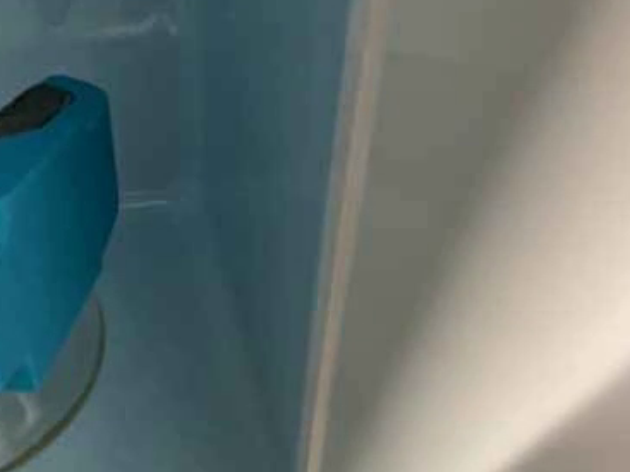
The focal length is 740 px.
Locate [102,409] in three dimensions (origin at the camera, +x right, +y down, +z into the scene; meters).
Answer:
(-0.057, 0.047, 0.196)

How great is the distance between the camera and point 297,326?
155mm

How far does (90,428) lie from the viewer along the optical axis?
19.2 centimetres

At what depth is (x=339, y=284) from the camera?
12.8 cm

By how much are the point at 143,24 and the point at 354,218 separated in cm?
12.5

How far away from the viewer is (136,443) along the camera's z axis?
189mm

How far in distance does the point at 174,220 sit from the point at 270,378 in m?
0.086

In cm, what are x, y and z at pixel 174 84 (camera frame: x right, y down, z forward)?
(-4.3, -4.6, 22.7)

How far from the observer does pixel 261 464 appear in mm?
185

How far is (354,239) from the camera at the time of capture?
0.120 metres

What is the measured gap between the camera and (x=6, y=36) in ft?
0.669

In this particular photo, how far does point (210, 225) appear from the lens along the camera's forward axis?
23.8 centimetres

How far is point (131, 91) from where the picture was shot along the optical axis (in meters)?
0.226

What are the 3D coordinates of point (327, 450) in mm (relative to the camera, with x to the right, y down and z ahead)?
(2, 43, 152)
